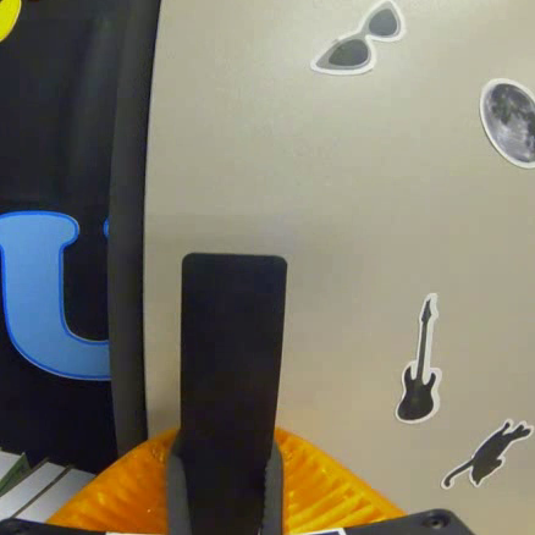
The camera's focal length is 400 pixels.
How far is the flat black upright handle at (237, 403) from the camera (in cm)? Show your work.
Real span ≈ 2.8 cm
Edge pixels: (179, 401), (276, 405)
Span in pixels = √((276 - 179)² + (405 - 401)²) = 97 px
Distance = focal length × real span / span in pixels = 400 × 2.8 / 97 = 11.5 cm
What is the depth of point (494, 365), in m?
0.140
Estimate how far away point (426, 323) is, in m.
0.140
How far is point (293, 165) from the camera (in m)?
0.138
